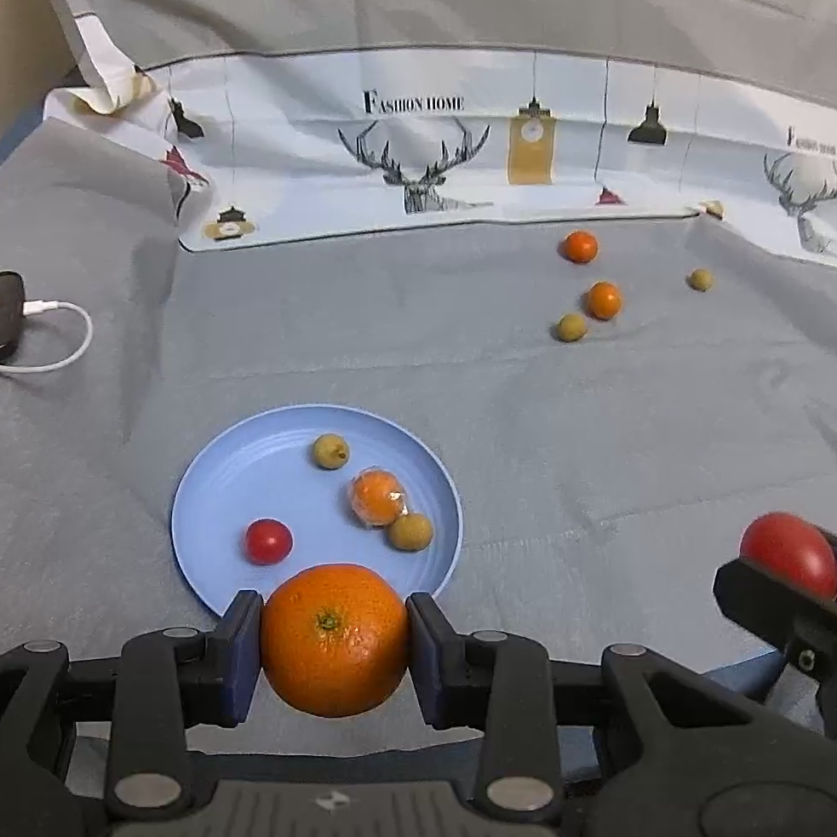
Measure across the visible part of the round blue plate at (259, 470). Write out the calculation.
True size ~ 20.1 cm
Edge pixels: (171, 518), (456, 490)
Size in pixels = sqrt((456 - 171)**2 + (518 - 490)**2) = 286 px
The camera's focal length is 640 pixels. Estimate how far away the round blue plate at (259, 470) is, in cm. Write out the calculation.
Distance from the camera = focal length * true size / size in pixels = 640 * 20.1 / 286 = 45.0 cm
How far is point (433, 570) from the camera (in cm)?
42.1
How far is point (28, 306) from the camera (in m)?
0.358
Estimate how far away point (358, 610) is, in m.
0.131
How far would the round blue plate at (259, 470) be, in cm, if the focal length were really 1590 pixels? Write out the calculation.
Distance from the camera = focal length * true size / size in pixels = 1590 * 20.1 / 286 = 111.7 cm
